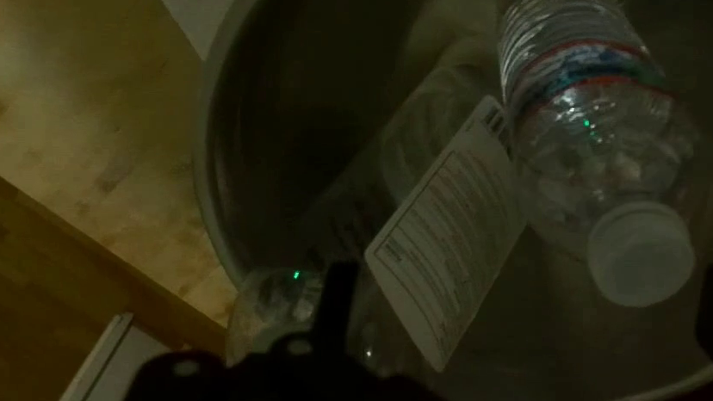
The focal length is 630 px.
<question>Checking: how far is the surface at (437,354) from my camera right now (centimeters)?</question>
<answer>26.3</answer>
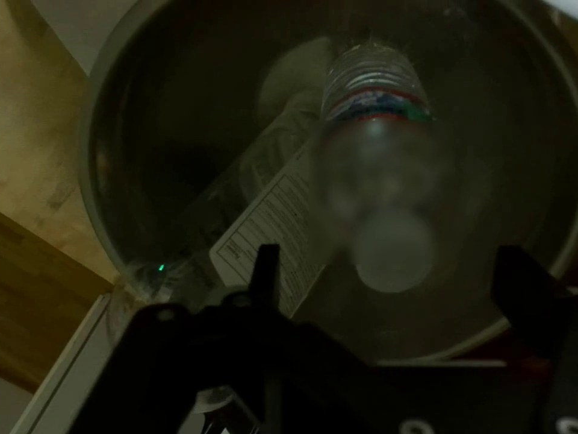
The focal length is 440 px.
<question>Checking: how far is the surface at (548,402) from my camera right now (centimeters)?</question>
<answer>7.3</answer>
